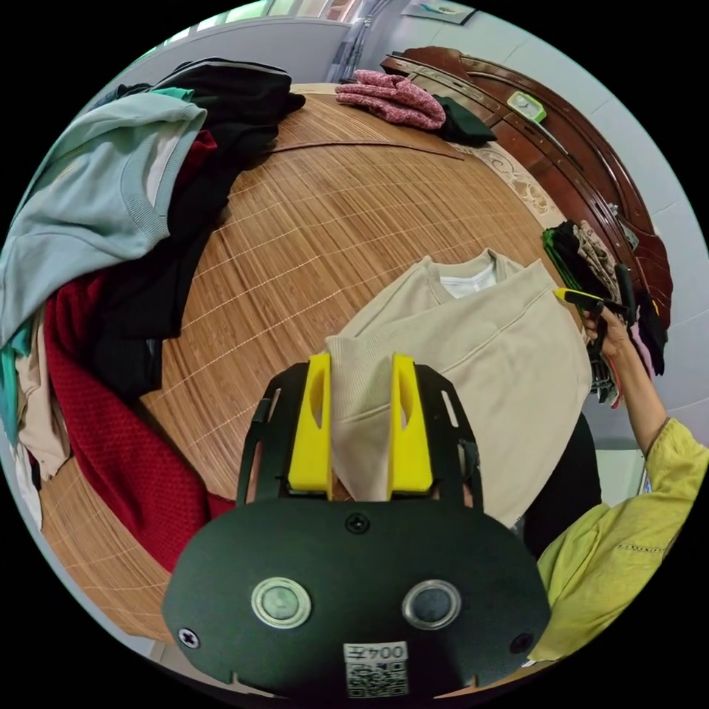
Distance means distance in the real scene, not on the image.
* **Euclidean the spot at pixel (x=300, y=327)–the spot at pixel (x=248, y=282):** 0.083 meters
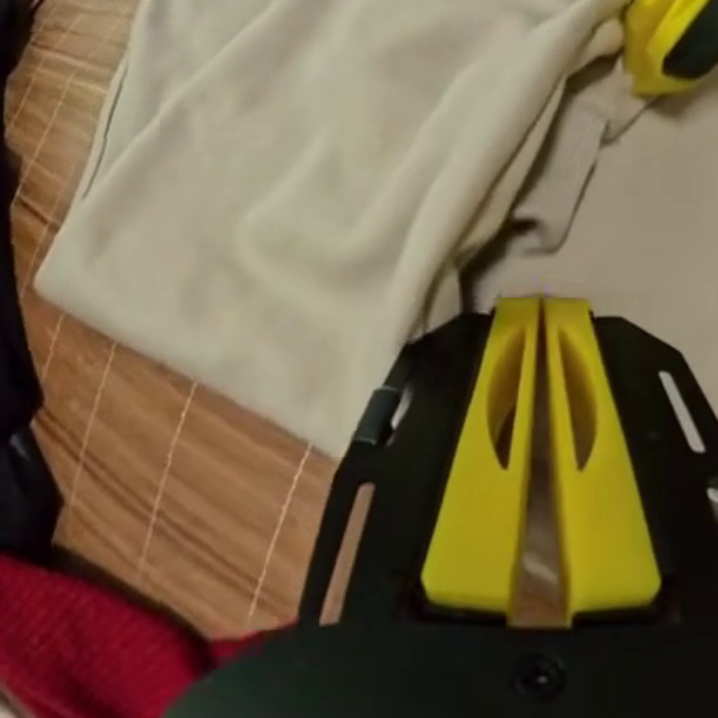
* **Euclidean the spot at pixel (x=652, y=228)–the spot at pixel (x=226, y=147):** 0.192 meters
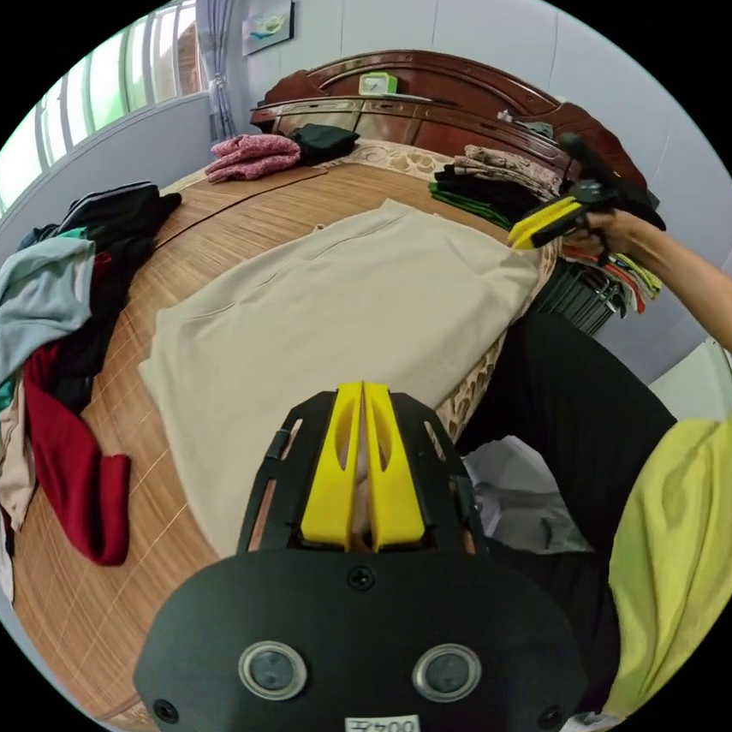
* **Euclidean the spot at pixel (x=393, y=573)–the spot at pixel (x=257, y=307):** 0.313 meters
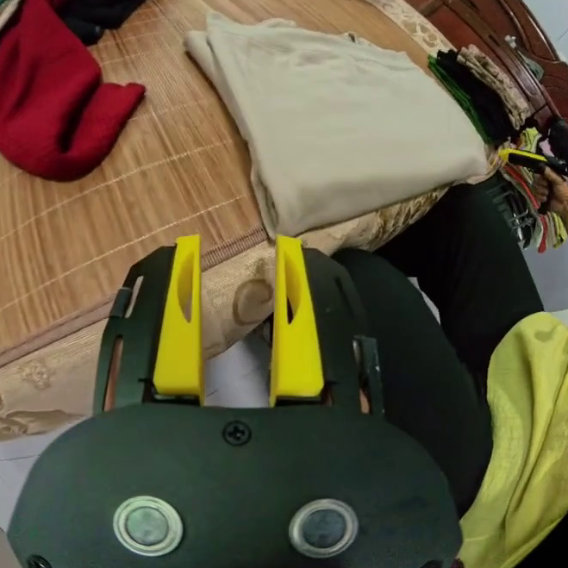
* **Euclidean the spot at pixel (x=93, y=215)–the spot at pixel (x=24, y=210):** 0.079 meters
